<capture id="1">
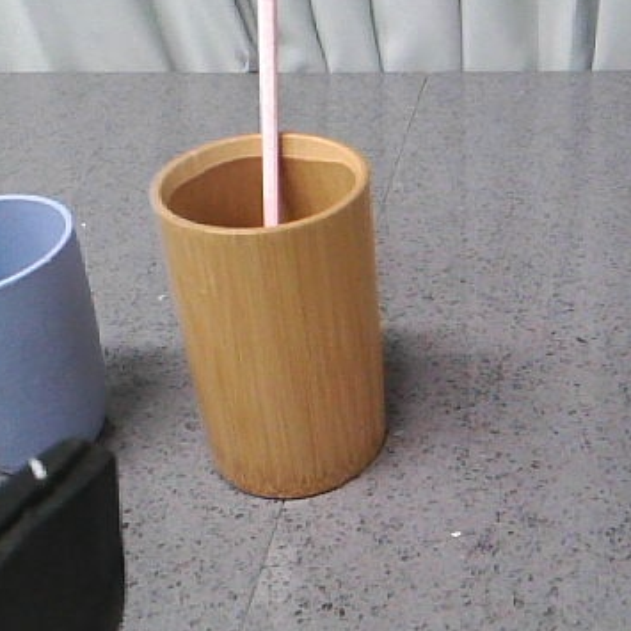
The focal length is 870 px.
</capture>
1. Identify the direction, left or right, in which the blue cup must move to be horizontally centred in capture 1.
Right.
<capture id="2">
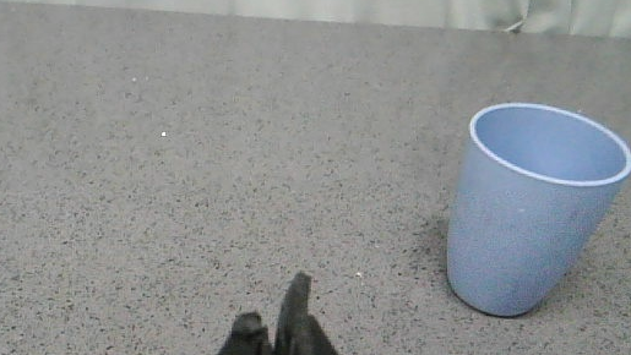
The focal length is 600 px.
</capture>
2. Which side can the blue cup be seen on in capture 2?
Right.
